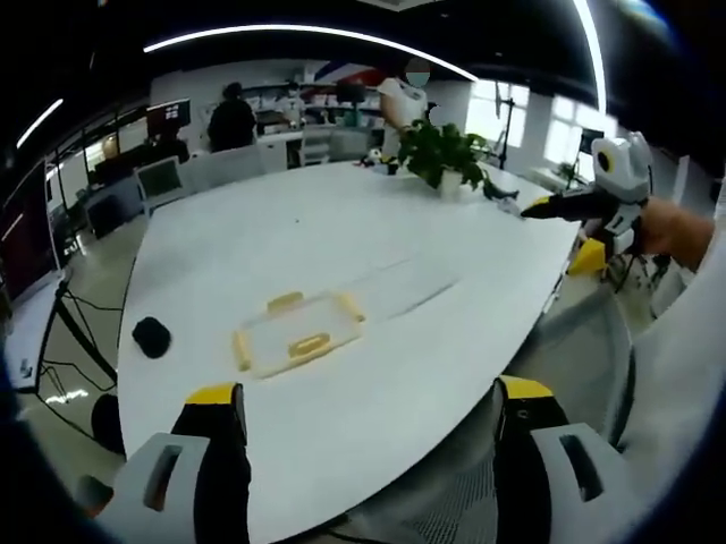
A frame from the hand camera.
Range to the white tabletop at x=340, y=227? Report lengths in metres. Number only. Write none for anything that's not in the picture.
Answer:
0.62
